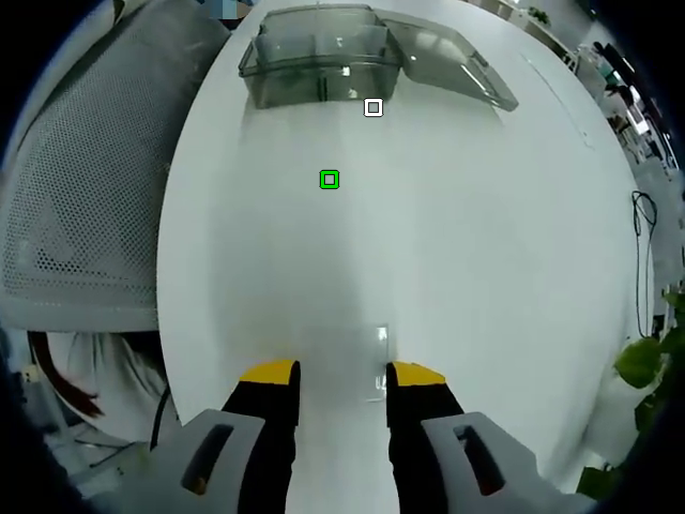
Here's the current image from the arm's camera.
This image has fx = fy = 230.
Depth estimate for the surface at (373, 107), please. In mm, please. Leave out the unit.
146
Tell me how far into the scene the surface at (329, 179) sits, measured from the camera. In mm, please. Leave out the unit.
135
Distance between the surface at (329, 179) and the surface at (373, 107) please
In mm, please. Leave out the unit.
77
